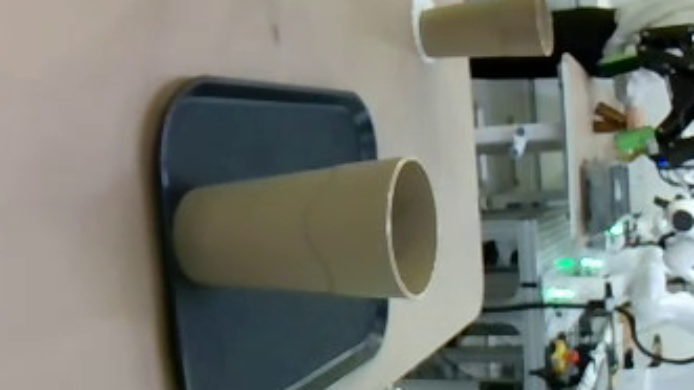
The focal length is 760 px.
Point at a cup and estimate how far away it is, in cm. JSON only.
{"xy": [349, 229], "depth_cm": 42.2}
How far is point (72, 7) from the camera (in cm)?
39.0
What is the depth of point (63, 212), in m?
0.393
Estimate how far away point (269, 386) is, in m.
0.600
